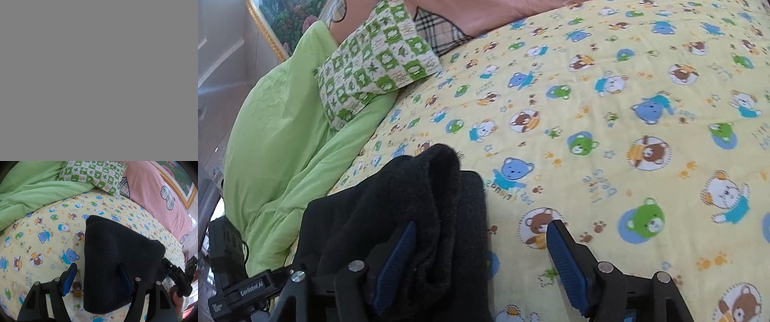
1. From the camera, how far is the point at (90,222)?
0.129 m
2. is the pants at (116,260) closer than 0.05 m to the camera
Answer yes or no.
No
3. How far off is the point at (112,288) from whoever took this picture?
0.090 m
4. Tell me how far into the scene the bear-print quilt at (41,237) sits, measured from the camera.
0.137 m
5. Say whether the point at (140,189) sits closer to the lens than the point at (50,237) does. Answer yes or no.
No
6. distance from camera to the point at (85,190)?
0.306 m
